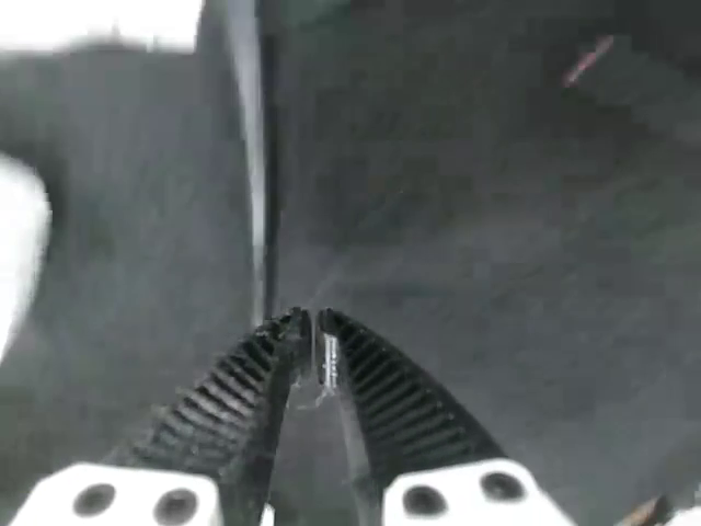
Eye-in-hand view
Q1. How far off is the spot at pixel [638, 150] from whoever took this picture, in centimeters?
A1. It's about 12.1 centimeters away.

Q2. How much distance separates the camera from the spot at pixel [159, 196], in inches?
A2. Around 4.7 inches.

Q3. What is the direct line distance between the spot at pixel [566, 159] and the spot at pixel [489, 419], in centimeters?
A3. Close to 10.1 centimeters.

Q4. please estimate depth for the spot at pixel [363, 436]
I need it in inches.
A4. I'd say 3.5 inches.

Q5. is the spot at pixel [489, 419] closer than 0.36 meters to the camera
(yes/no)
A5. Yes

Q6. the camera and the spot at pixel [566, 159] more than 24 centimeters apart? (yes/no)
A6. No

